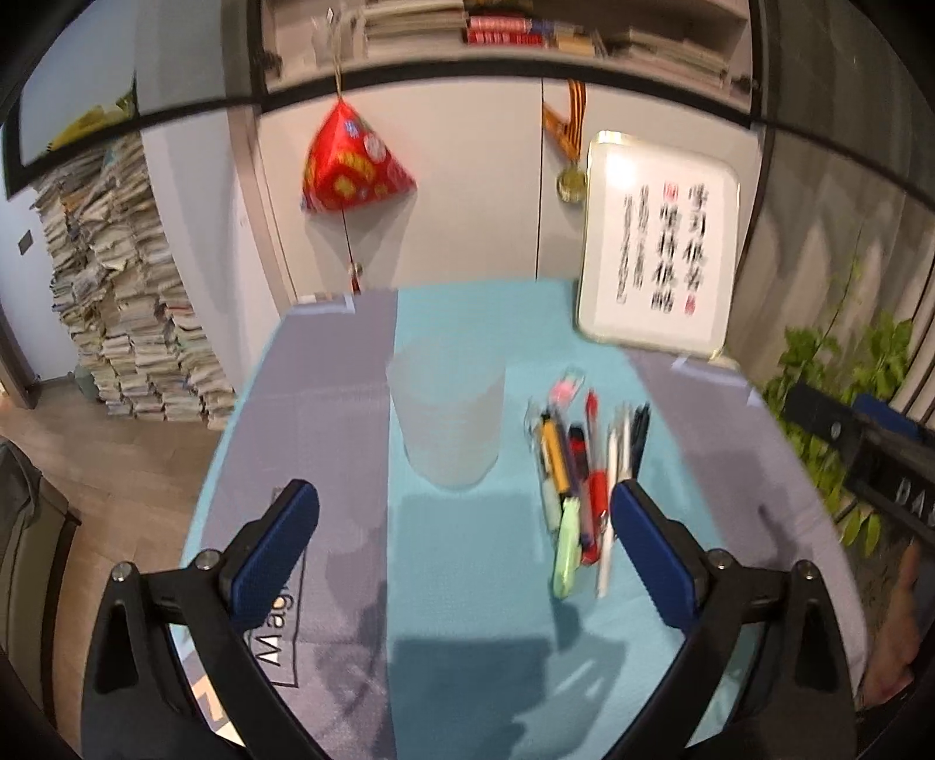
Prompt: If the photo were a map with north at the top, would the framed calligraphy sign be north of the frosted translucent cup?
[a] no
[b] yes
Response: b

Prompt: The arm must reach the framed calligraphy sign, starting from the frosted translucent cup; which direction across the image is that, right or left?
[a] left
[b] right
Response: b

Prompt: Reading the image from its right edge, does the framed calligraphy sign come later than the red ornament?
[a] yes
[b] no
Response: b

